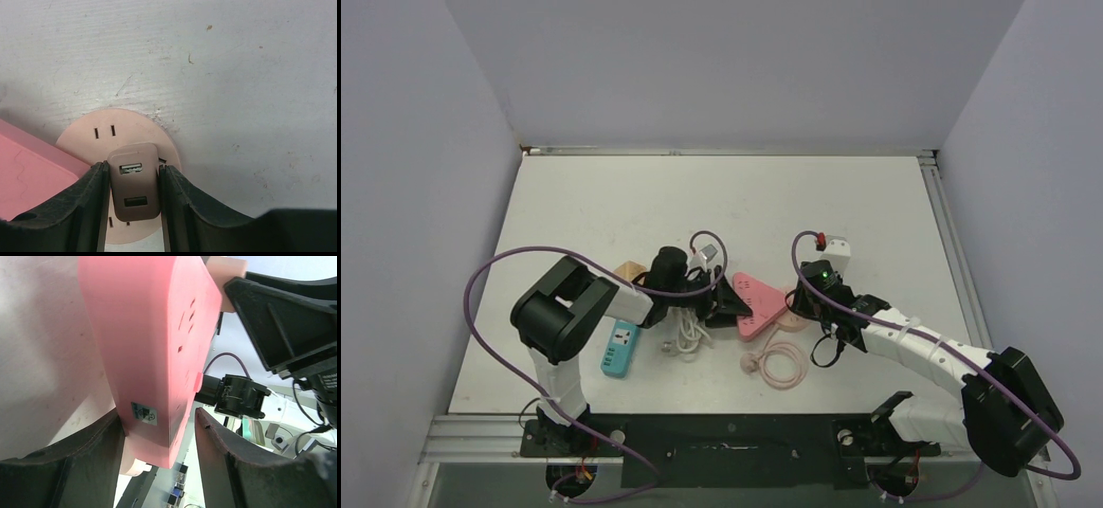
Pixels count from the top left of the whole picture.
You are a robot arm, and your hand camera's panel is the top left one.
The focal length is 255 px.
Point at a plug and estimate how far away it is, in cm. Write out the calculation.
Location: (133, 184)
Edges: (130, 144), (141, 220)
Apparent span = sqrt((141 - 130)^2 + (220 - 144)^2) = 77 px
Real span: about 4.2 cm
Distance from the camera = focal length * real span / apparent span = 255 * 4.2 / 77 = 13.9 cm
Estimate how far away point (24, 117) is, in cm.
22.6
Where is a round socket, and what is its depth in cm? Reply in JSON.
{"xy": [133, 123], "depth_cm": 19.4}
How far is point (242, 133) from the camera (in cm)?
19.8
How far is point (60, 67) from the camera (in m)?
0.220
